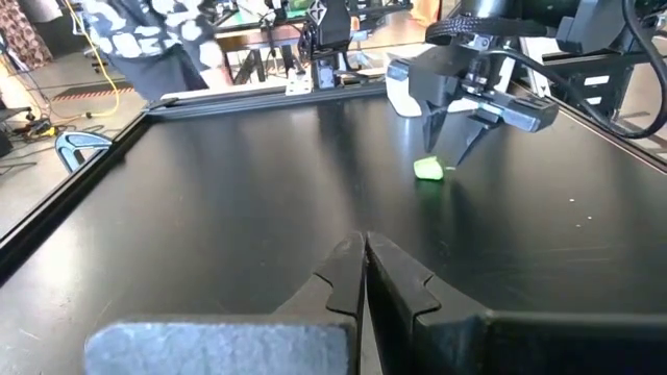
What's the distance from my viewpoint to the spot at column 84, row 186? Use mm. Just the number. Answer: 469
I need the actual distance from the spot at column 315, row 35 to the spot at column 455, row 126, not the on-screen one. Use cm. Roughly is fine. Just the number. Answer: 29
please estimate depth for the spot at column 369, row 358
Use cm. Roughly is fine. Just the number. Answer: 23
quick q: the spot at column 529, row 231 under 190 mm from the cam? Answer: No.
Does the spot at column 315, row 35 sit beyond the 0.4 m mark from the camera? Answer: Yes.
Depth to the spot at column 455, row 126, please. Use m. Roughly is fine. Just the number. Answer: 0.50
